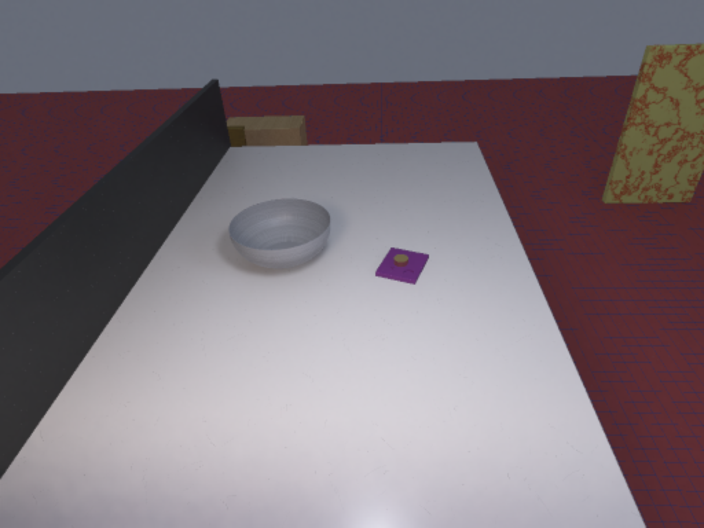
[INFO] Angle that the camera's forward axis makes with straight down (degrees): 55
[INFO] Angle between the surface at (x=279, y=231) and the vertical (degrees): 52
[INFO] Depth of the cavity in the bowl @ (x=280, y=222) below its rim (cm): 8
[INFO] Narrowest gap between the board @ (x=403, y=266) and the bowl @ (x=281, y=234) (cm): 12
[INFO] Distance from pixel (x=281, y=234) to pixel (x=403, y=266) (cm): 31
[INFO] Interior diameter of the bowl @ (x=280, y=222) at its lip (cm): 22
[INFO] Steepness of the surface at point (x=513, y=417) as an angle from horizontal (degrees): 0
